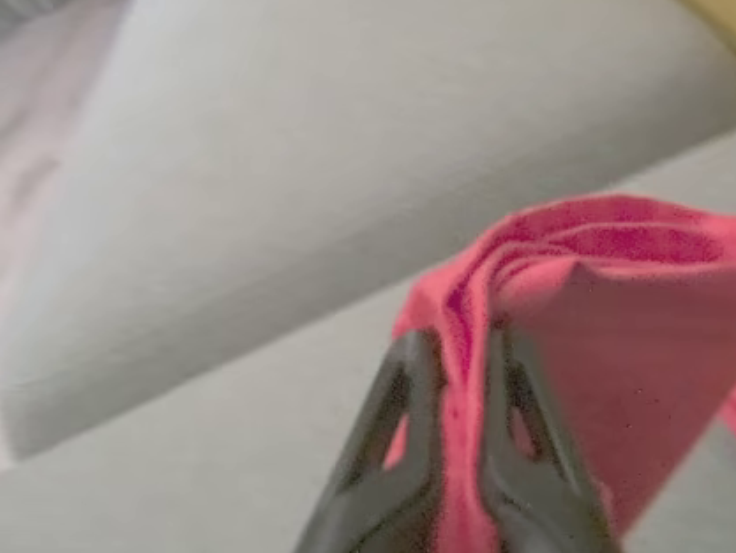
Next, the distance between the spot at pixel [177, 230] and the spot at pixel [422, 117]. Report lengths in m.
Straight line: 0.178 m.
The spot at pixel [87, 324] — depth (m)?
Close to 0.572 m.
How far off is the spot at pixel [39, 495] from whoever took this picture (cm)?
Somewhere near 39.2 cm.
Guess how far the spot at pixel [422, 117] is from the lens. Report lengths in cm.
Close to 55.9 cm.
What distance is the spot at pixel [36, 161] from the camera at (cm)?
The depth is 209.2 cm.
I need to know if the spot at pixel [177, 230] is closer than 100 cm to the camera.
Yep
